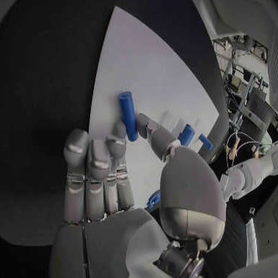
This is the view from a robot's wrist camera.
| point (89,92) camera depth | 90 mm. |
| Euclidean the cylinder at (129,115)–point (177,51) | 96 mm. |
| measured distance point (72,113) to point (125,106) | 58 mm. |
| depth at point (128,88) | 103 mm. |
| the cylinder at (129,115) z distance from camera | 109 mm. |
| line length point (81,191) to point (89,92) | 78 mm. |
| camera range to point (125,106) | 101 mm. |
